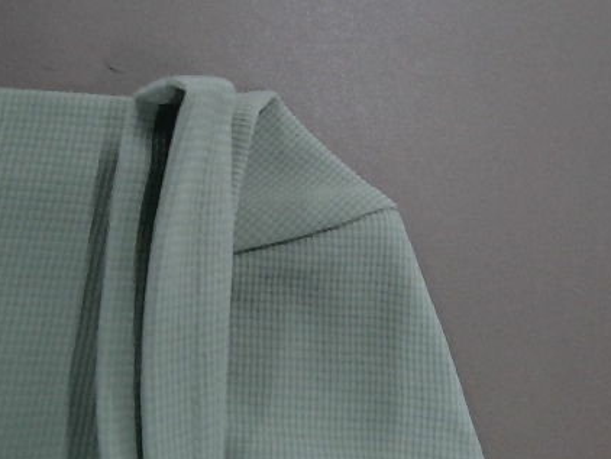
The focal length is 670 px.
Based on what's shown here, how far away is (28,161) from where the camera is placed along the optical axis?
183 mm

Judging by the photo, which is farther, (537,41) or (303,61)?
(537,41)

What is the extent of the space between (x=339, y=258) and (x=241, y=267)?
0.030 metres

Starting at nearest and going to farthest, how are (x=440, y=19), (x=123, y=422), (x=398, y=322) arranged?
(x=123, y=422) → (x=398, y=322) → (x=440, y=19)

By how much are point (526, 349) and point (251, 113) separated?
0.372 ft

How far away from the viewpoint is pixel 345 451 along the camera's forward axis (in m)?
0.192

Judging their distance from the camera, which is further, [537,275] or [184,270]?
[537,275]

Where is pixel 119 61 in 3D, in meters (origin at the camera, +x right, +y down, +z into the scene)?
(-0.056, -0.050, 0.197)

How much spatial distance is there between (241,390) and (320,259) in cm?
4.4

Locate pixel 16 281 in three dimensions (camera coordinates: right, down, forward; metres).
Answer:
(-0.077, 0.014, 0.176)

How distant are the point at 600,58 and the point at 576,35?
12 mm

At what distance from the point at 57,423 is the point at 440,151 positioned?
141 mm

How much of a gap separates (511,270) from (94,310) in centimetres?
13.0

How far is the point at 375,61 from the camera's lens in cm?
22.1

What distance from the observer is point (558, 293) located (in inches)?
8.80

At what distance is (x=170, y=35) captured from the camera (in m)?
0.202

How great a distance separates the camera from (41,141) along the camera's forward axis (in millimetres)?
185

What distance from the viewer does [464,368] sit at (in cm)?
20.8

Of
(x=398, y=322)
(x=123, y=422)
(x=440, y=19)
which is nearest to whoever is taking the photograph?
(x=123, y=422)

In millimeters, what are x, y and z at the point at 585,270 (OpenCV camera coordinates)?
(93, 13, 228)

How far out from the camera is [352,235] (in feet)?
0.667

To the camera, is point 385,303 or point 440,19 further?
point 440,19

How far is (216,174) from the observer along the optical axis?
184mm
